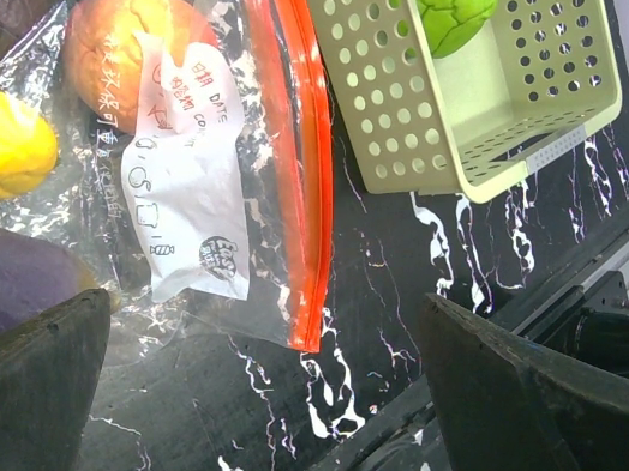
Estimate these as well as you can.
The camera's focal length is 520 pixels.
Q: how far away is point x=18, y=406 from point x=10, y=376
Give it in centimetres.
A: Just about 0.8 centimetres.
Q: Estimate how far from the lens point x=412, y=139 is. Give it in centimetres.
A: 30.4 centimetres, roughly.
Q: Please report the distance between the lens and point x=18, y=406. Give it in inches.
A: 3.6 inches.
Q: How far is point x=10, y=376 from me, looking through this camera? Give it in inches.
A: Depth: 3.5 inches.
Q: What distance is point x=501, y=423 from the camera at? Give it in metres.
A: It's about 0.101 metres away.
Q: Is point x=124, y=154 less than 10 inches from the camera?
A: Yep
